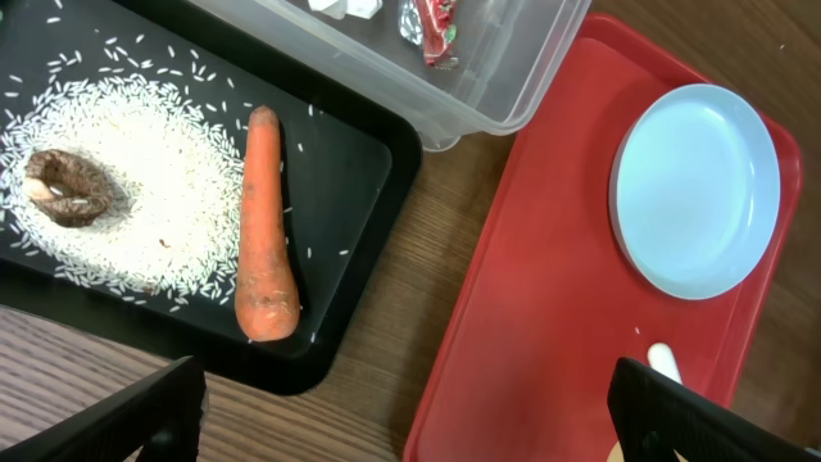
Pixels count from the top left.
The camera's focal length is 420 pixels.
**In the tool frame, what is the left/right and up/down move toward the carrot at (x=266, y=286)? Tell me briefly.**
Shift 8.6 centimeters left and 6.6 centimeters down.

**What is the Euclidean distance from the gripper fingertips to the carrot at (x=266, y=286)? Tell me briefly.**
Around 17.4 centimeters to the carrot at (x=266, y=286).

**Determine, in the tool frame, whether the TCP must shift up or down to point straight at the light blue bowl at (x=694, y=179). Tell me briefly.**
It's down in the gripper's frame.

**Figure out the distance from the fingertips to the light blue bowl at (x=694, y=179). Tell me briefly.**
roughly 39.1 centimeters

